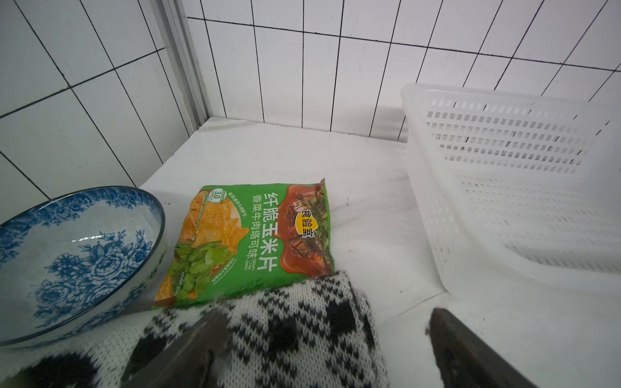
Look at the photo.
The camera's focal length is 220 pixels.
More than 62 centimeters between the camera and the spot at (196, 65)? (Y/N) N
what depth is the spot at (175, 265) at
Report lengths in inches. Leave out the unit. 7.3
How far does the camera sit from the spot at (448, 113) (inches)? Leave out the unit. 12.3
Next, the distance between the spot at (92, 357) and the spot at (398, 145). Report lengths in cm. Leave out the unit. 41.3
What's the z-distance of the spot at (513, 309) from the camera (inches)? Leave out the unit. 7.8
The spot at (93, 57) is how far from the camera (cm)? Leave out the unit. 26.9
